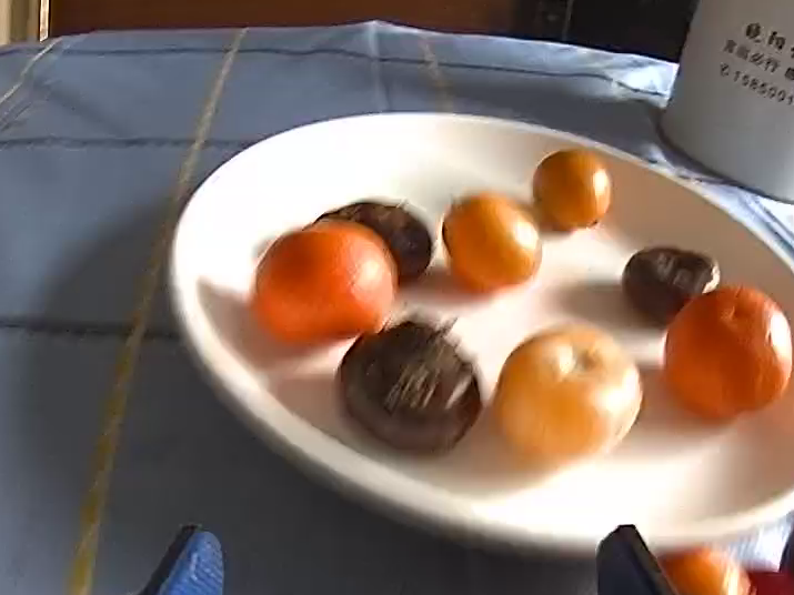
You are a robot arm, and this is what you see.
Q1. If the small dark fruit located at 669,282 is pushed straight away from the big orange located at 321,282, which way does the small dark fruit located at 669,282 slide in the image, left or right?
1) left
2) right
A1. 2

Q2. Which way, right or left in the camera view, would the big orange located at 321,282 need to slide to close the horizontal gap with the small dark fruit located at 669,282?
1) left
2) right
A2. 2

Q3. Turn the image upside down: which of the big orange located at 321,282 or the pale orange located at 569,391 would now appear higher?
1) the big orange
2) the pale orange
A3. 2

